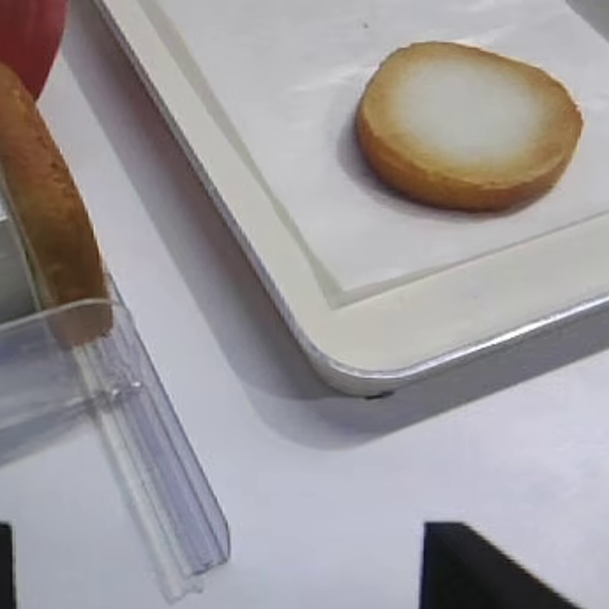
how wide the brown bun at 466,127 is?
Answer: The brown bun at 466,127 has a width of 9.3 centimetres.
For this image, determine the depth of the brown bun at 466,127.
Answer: The brown bun at 466,127 is at a depth of 38.5 centimetres.
